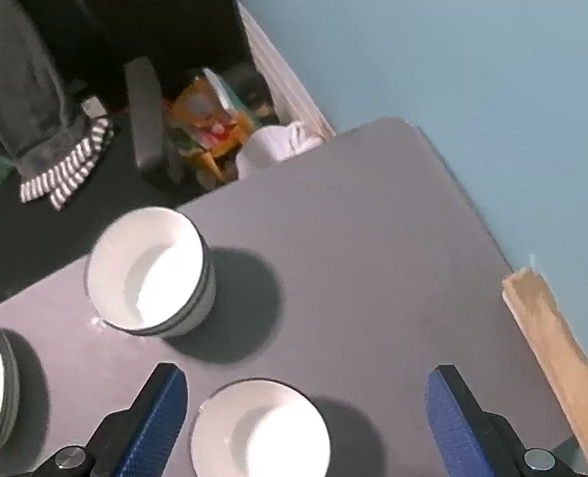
point 415,467 distance from viewpoint	31.1 cm.
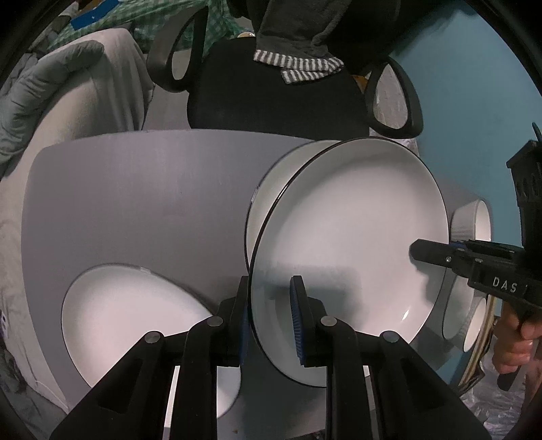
point 216,115 distance from viewpoint	38.9 cm.
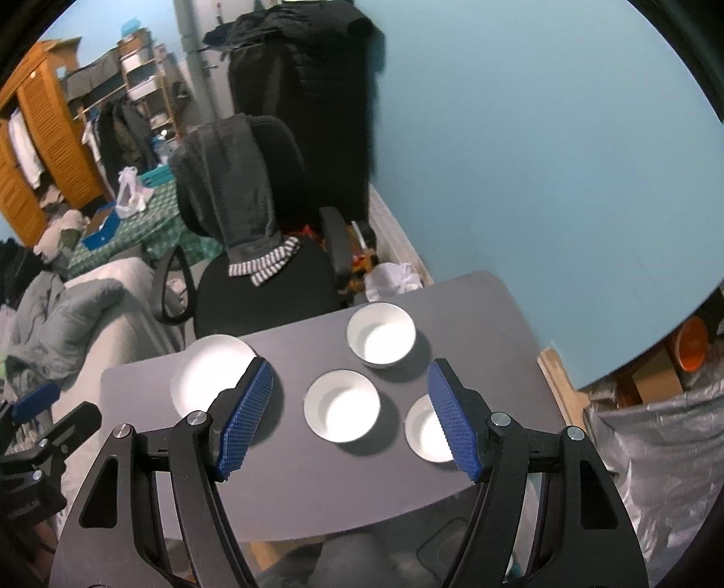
point 284,174 distance from viewpoint	74.2 cm.
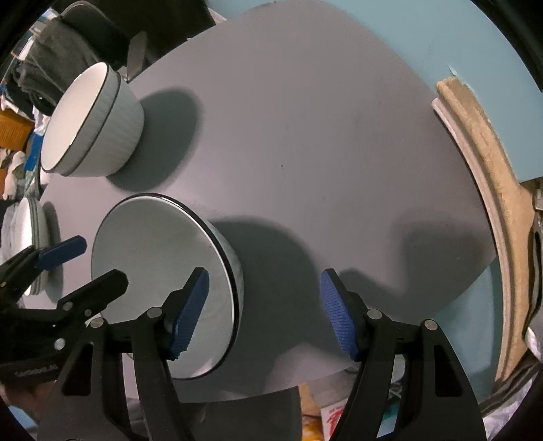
point 209,122 distance from viewpoint	16.8 cm.
